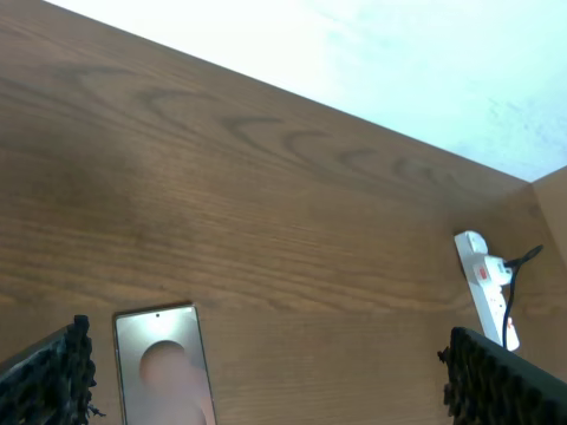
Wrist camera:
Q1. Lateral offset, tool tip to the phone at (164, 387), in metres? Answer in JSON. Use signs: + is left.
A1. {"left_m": 0.101}

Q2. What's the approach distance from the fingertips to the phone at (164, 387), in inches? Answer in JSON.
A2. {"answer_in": 6.5}

